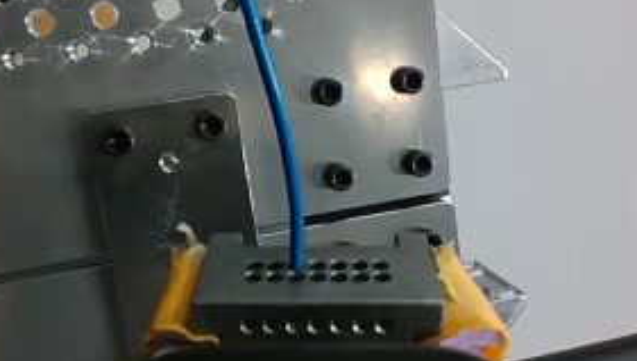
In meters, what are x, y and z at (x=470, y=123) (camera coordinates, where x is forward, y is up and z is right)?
(0.285, 0.024, 0.063)

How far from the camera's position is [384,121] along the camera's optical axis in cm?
24.5

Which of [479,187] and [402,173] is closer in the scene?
[402,173]

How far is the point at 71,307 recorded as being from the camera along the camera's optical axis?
0.233 meters

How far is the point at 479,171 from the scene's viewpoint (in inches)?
11.52

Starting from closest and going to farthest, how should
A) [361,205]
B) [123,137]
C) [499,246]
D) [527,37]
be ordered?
[123,137]
[361,205]
[527,37]
[499,246]

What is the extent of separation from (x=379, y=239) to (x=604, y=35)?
133 mm

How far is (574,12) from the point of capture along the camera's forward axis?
0.935 feet

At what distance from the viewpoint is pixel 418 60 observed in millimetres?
244

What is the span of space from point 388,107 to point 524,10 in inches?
3.17

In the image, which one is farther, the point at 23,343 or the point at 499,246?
the point at 499,246

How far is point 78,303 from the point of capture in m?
0.233

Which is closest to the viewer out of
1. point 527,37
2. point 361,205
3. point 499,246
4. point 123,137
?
point 123,137

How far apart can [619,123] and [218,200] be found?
18.3 cm

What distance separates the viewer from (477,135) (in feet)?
0.944

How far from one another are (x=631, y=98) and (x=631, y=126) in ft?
0.040

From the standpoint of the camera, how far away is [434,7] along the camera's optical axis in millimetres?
243

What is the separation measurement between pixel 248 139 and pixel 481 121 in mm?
106

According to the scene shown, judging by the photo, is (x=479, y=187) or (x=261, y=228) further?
(x=479, y=187)

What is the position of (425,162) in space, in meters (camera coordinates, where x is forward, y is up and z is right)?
(0.249, 0.007, 0.039)

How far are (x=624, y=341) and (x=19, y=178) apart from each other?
277mm

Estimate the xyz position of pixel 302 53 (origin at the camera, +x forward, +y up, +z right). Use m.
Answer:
(0.235, 0.044, -0.005)

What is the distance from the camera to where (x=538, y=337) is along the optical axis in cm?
32.1
